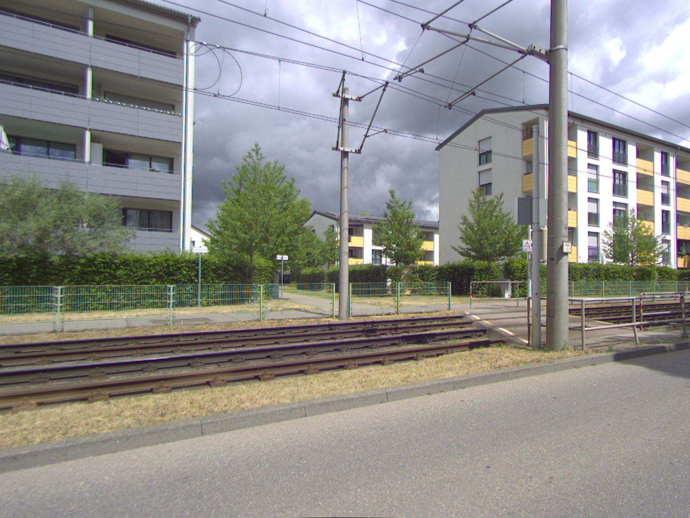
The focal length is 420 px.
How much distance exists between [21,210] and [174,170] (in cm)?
858

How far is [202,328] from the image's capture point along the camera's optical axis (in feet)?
34.3

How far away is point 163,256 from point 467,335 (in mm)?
11997

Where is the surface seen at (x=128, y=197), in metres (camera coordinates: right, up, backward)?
(-10.68, 2.92, -21.00)

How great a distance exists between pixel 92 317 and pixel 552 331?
1138 cm

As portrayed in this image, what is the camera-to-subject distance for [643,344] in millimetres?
7546

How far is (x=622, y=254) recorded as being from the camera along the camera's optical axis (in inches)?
1328

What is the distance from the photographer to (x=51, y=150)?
20.1 meters

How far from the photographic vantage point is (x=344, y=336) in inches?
356

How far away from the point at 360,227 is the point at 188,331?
4585cm

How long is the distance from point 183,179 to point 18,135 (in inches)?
291

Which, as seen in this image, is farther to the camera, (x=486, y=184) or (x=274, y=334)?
(x=486, y=184)

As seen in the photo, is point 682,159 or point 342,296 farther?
point 682,159

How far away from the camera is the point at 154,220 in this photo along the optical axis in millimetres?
22367

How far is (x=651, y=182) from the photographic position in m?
40.4

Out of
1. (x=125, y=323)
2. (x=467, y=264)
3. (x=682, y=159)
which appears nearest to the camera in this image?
(x=125, y=323)

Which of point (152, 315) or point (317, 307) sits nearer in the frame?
point (152, 315)

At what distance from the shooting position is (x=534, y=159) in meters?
8.00

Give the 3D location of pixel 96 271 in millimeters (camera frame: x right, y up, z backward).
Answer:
(-8911, -428, -15207)

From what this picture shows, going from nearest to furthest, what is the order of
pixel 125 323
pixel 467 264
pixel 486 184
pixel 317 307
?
1. pixel 125 323
2. pixel 317 307
3. pixel 467 264
4. pixel 486 184

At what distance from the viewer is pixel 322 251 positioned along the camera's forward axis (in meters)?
43.6

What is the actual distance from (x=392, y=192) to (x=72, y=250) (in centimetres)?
1797

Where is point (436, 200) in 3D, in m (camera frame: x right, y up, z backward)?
(9.18, 5.62, -42.90)
